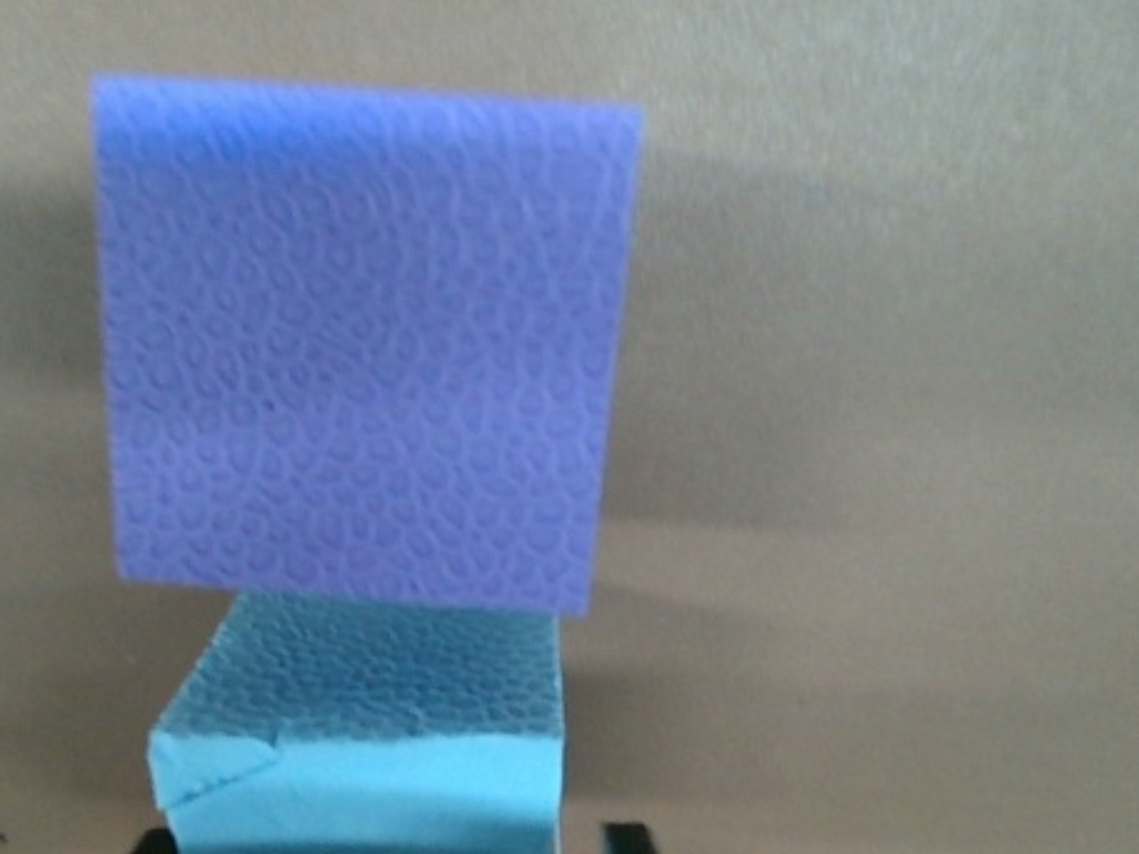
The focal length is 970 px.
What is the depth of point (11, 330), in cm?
17.5
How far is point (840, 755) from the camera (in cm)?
19.6
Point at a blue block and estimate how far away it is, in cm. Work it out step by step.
Location: (360, 755)
Edge pixels: (178, 839), (555, 829)
Apparent span = √((555 − 178)² + (839 − 829)²) = 377 px
Real span ≈ 5.3 cm
Distance from the camera = focal length × real span / apparent span = 970 × 5.3 / 377 = 13.6 cm
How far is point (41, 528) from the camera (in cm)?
18.8
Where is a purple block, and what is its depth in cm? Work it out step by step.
Location: (365, 283)
Edge pixels: (105, 328), (612, 360)
Apparent span = √((612 − 105)² + (360 − 328)²) = 508 px
Real span ≈ 5.9 cm
Distance from the camera = focal length × real span / apparent span = 970 × 5.9 / 508 = 11.3 cm
